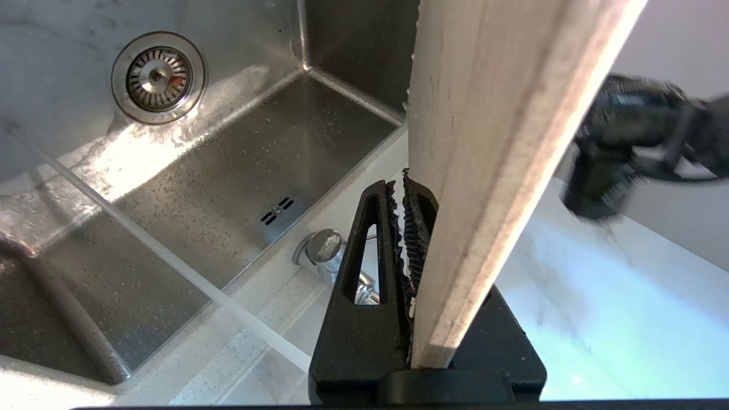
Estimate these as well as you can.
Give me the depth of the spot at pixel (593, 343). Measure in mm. It's about 517 mm away.
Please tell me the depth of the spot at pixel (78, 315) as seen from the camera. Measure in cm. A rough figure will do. Estimated at 40 cm.
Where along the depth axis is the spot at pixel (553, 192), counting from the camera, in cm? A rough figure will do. The camera is 68 cm from the spot at pixel (553, 192).
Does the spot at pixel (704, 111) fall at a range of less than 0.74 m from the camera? Yes.
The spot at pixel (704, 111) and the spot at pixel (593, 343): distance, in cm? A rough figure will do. About 35 cm, straight-line.
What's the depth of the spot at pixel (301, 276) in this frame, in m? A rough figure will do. That's 0.51 m.
